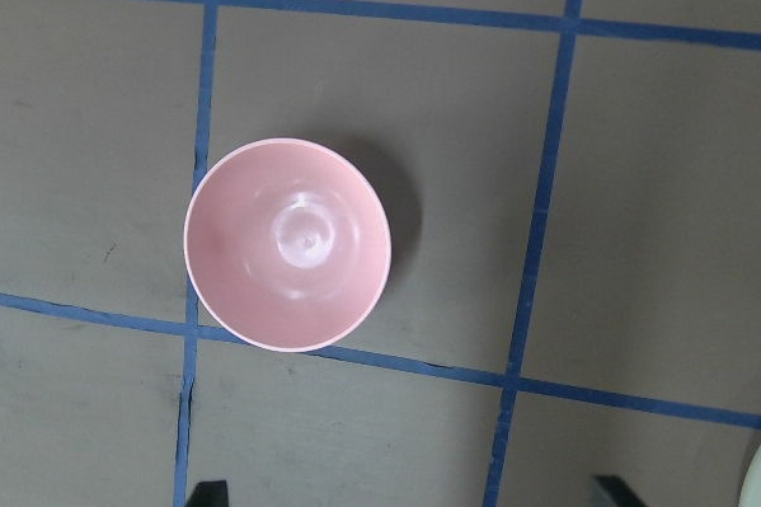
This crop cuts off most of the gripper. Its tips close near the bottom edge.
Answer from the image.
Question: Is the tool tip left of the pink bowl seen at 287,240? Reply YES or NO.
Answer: NO

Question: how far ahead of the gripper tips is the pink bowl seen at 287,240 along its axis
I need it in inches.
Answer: Looks like 10.5 in.

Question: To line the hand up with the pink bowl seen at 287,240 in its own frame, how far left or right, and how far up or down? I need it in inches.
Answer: You'd move 2.5 in to the left and 2.3 in up.

